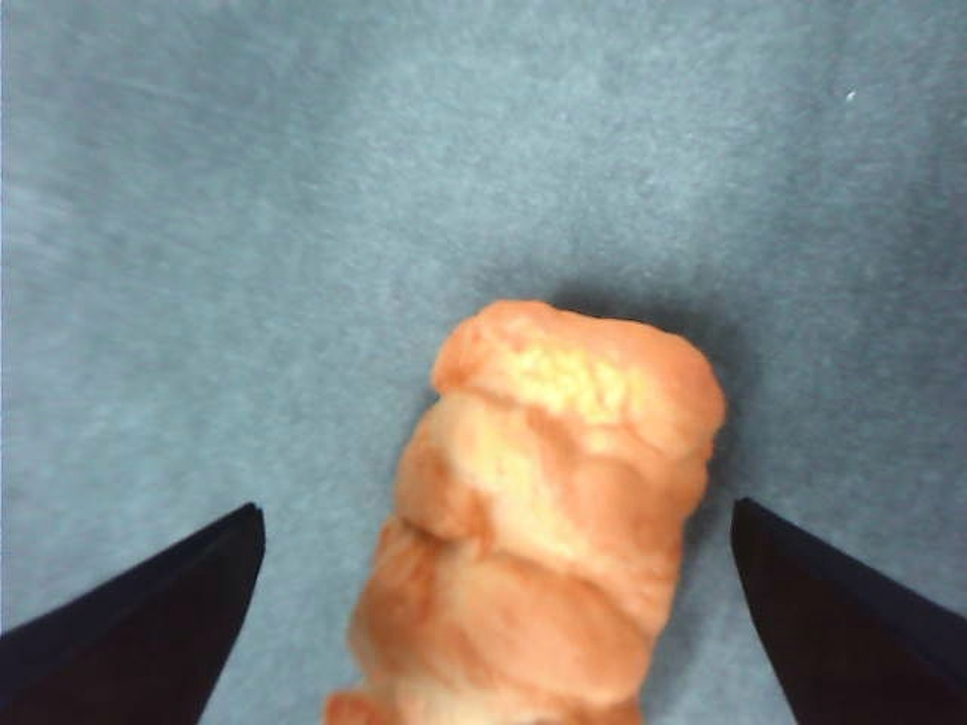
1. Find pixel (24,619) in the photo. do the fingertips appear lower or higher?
higher
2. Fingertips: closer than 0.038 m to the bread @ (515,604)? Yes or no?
yes
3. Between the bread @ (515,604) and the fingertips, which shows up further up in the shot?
the fingertips
